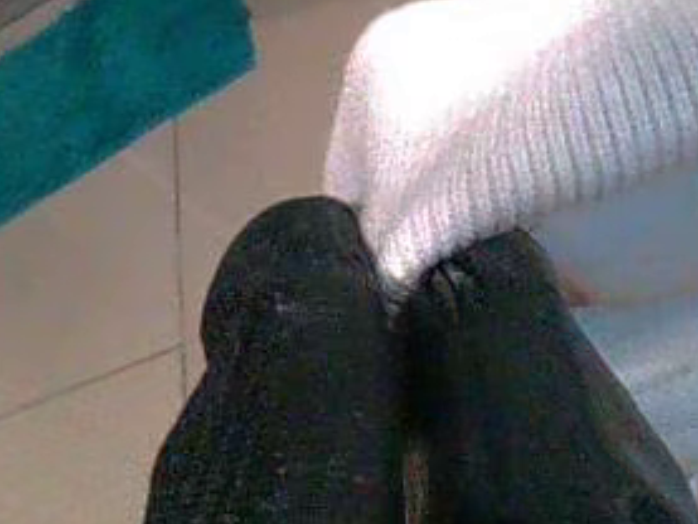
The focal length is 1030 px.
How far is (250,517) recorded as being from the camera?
5.9cm

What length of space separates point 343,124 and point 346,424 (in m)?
0.05

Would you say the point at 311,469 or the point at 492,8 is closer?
the point at 311,469

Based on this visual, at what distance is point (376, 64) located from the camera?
10.9 centimetres

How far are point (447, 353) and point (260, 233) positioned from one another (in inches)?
0.74

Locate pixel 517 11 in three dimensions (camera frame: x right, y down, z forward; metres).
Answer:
(0.016, -0.025, 0.099)

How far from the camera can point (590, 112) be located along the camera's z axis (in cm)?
7.5

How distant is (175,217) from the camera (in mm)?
1159

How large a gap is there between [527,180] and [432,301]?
12 mm

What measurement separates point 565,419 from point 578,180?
20 mm

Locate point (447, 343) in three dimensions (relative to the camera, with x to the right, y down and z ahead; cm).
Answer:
(0.7, 0.6, 7.2)

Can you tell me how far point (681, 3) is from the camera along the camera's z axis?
0.07 m

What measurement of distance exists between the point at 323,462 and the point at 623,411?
0.02 metres

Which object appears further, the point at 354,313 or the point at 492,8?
the point at 492,8

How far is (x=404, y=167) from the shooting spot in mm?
86

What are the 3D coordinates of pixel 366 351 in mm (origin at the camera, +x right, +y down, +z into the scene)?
(1, 6, 70)

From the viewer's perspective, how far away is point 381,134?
94 millimetres

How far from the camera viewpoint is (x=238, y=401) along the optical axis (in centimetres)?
6.7

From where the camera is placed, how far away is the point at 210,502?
61mm
